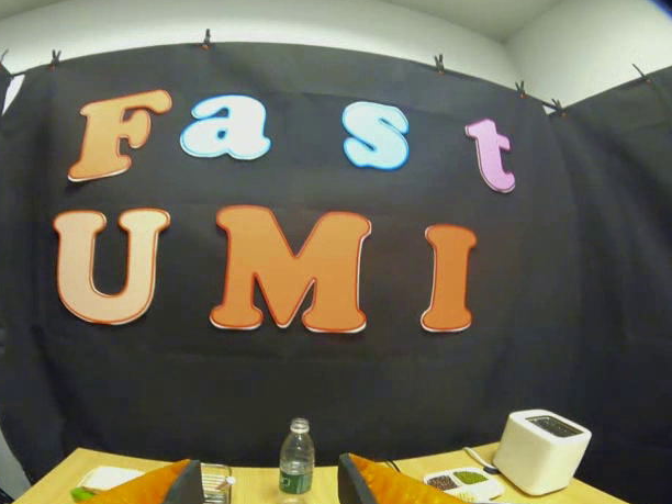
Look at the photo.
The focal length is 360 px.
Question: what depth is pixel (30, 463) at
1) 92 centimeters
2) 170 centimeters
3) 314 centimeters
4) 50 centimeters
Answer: 4

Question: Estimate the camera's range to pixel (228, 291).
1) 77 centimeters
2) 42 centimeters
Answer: 1

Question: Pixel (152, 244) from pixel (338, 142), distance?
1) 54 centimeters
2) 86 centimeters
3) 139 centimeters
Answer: 1

